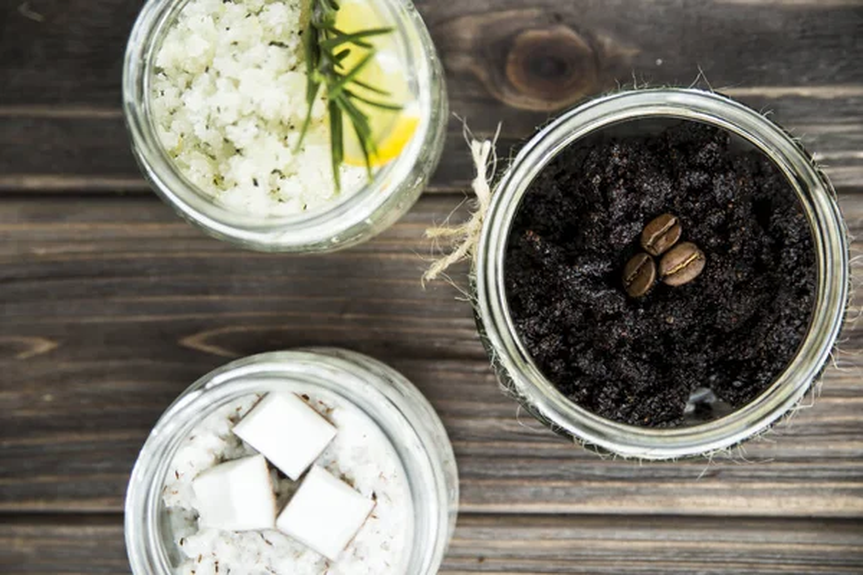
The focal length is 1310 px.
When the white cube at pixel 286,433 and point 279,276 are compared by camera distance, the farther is point 279,276.
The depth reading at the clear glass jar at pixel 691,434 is 28.7 cm.
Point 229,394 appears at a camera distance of 29.8 cm.
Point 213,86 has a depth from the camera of 29.1 cm.
